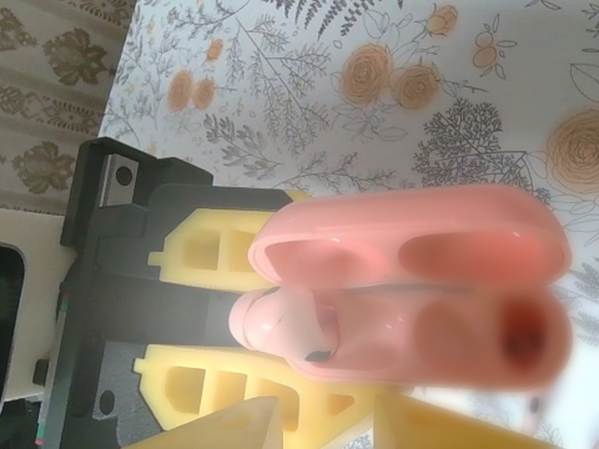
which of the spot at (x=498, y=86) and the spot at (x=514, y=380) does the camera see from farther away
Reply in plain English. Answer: When the spot at (x=498, y=86) and the spot at (x=514, y=380) are compared by camera distance, the farther is the spot at (x=498, y=86).
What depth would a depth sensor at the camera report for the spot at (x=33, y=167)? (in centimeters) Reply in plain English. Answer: The spot at (x=33, y=167) lies at roughly 61.3 centimetres from the camera.
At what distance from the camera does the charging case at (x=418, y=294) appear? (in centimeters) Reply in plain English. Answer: The distance from the camera to the charging case at (x=418, y=294) comes out to 9.9 centimetres.
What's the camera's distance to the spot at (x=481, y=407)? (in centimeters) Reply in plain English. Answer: From the viewpoint of this photo, the spot at (x=481, y=407) is 23.7 centimetres away.
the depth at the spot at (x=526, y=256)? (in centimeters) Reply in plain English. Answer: The spot at (x=526, y=256) is at a depth of 8.3 centimetres.
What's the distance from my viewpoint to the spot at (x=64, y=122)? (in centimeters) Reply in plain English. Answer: The z-distance from the camera to the spot at (x=64, y=122) is 61.7 centimetres.
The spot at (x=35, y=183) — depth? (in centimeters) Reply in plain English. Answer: The distance between the lens and the spot at (x=35, y=183) is 62.0 centimetres.
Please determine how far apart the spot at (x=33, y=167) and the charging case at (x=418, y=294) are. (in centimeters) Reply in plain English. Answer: The distance from the spot at (x=33, y=167) to the charging case at (x=418, y=294) is 62.8 centimetres.
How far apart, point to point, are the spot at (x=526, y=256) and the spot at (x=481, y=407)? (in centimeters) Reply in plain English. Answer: Measured point to point, the spot at (x=526, y=256) and the spot at (x=481, y=407) are 18.4 centimetres apart.
